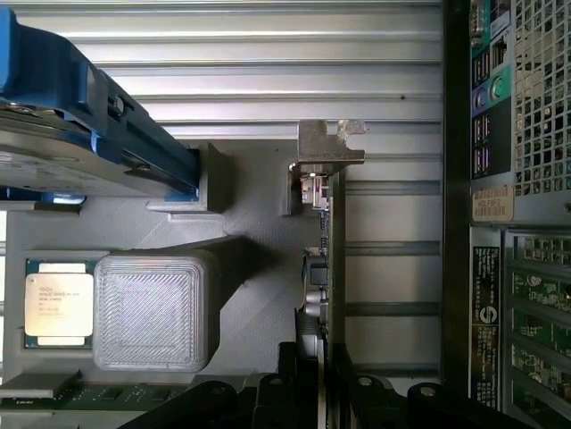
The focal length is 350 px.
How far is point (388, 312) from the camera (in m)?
0.228
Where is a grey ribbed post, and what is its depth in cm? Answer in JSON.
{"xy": [153, 308], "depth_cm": 8.2}
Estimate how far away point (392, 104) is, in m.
0.231
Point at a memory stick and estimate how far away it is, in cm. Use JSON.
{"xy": [90, 392], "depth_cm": 21.0}
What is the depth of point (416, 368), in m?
0.226
